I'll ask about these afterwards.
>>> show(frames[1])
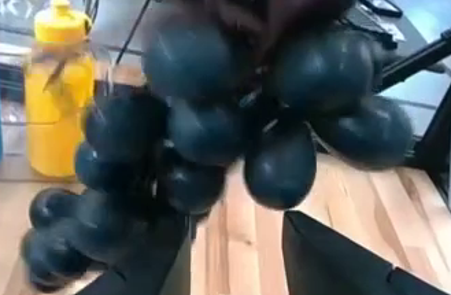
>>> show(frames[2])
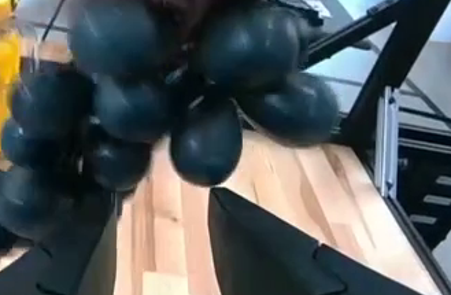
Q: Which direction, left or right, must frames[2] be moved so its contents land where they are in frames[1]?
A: right
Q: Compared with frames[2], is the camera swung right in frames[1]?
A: no
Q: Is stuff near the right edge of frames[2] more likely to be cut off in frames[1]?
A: yes
